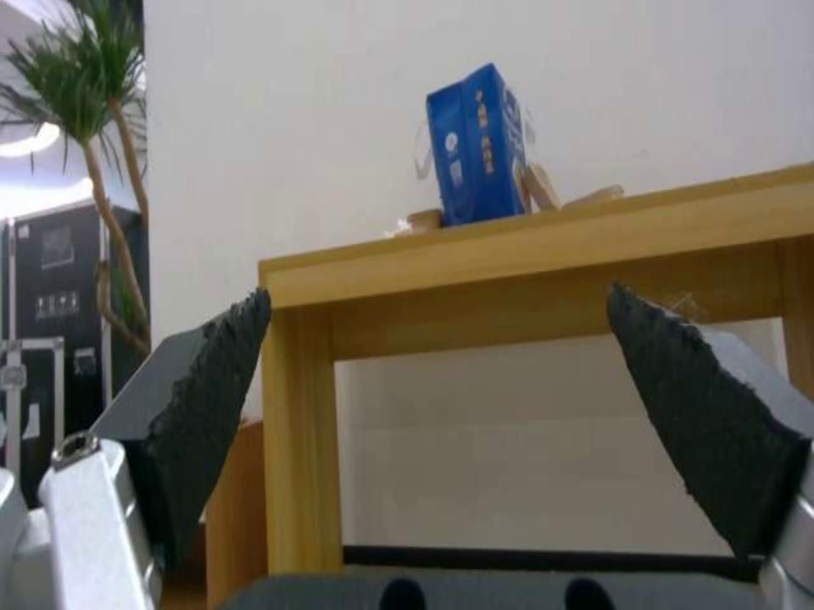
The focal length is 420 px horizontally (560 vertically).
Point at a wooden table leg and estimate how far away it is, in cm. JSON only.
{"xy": [303, 519], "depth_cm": 118.9}
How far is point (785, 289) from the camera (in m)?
1.060
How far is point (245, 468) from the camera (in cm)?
124.9
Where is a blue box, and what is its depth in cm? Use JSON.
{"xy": [473, 115], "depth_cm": 98.8}
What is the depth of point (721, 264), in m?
1.132
